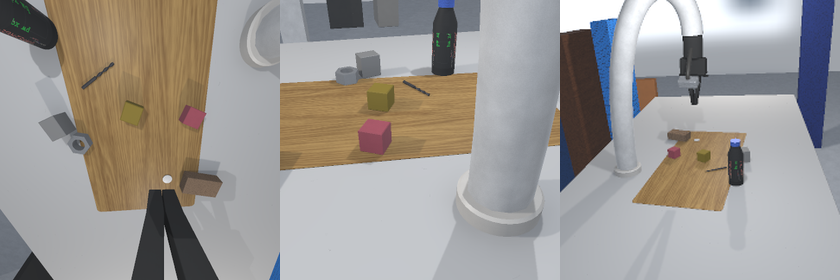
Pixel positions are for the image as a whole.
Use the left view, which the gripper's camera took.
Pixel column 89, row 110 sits 27.6 cm from the camera.
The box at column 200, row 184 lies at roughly 29.8 cm from the camera.
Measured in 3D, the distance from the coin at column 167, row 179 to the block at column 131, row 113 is 18.6 cm.
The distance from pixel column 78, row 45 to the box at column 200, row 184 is 35.9 cm.
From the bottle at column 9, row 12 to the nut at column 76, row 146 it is 20.2 cm.
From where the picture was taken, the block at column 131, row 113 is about 24.2 cm away.
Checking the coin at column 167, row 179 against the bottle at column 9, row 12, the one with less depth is the bottle.
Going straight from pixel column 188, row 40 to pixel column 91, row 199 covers 40.4 cm.
